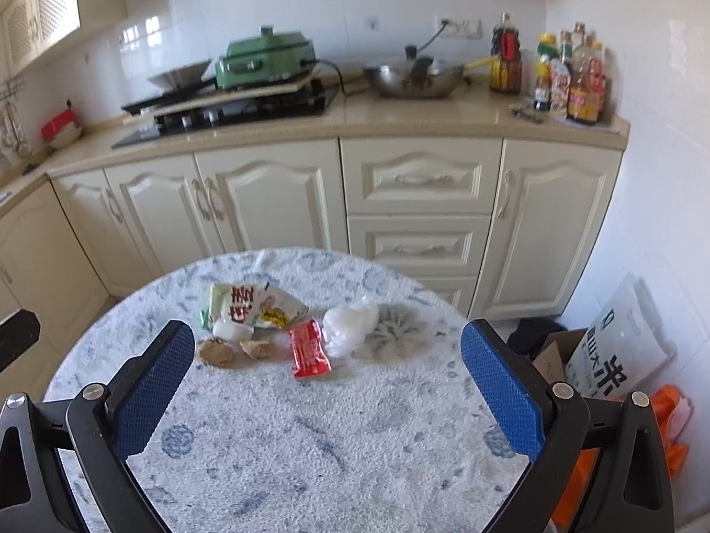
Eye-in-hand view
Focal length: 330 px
less depth (the round blue-patterned table located at (311, 450) vs the crumpled white plastic bag located at (350, 326)): the round blue-patterned table
the crumpled white plastic bag located at (350, 326) physical width: 5.6 centimeters
the red packet located at (309, 350) depth: 31.8 centimeters
